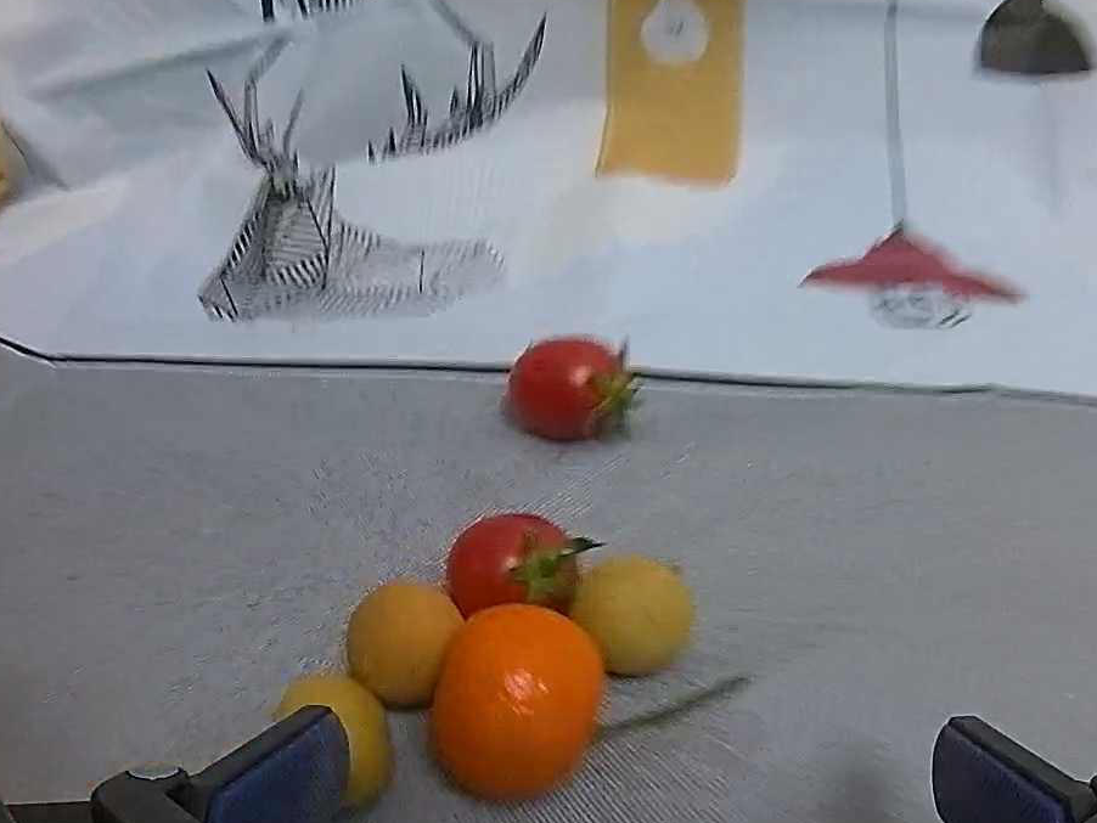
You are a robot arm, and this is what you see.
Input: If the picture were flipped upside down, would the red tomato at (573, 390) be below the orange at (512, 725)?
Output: yes
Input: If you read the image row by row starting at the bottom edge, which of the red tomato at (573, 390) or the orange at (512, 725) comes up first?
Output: the orange
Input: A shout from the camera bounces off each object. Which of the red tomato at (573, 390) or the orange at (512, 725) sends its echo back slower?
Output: the red tomato
